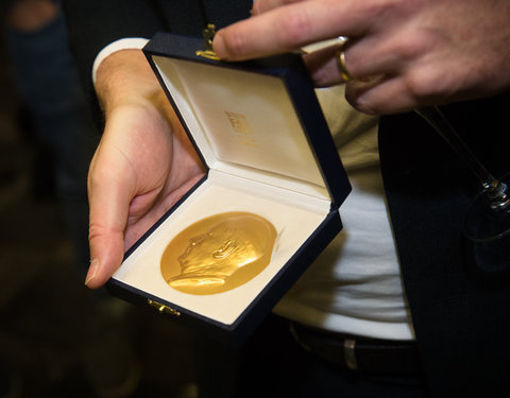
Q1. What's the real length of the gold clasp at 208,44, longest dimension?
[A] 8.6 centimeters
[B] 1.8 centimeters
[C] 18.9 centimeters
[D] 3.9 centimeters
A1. [B] 1.8 centimeters

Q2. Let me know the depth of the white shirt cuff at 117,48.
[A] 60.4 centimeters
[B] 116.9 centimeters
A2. [A] 60.4 centimeters

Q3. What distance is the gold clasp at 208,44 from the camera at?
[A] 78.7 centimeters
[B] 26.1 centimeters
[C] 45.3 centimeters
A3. [C] 45.3 centimeters

